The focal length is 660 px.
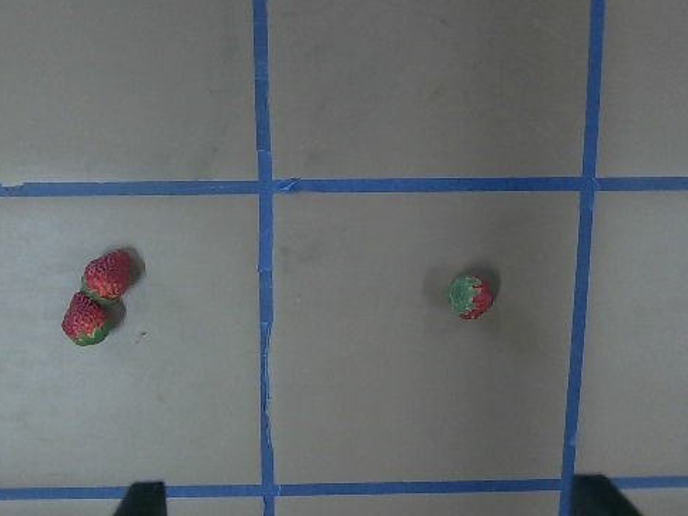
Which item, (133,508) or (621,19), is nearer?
(133,508)

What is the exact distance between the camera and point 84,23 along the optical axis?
1.470 ft

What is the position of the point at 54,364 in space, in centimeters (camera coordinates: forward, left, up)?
(49.2, 21.9, -8.1)

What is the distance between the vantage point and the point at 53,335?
48.8 cm

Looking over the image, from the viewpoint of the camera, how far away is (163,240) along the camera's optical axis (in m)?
0.480

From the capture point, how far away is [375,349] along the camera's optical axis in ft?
1.664

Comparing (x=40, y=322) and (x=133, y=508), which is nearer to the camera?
(x=133, y=508)

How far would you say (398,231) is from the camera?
0.491m

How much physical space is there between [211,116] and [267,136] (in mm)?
42

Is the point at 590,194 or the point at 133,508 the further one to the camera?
the point at 590,194

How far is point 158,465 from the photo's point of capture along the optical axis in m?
0.512

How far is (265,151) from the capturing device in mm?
473

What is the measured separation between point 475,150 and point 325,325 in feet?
0.557

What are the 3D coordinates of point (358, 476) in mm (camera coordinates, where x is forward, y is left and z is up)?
(525, -11, -173)

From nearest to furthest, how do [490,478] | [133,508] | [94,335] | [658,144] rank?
[133,508], [94,335], [658,144], [490,478]

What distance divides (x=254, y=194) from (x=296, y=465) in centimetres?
21.5

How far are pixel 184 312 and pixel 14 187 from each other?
0.151 metres

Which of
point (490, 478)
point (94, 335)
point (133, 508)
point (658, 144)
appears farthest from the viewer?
point (490, 478)

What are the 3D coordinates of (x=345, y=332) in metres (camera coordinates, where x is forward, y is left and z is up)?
(0.503, -0.001, -0.057)

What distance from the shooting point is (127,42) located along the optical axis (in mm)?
452

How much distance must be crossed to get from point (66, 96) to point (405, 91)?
23.9 centimetres

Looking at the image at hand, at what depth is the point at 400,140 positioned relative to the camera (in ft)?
1.571

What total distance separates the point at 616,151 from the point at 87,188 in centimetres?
38.5
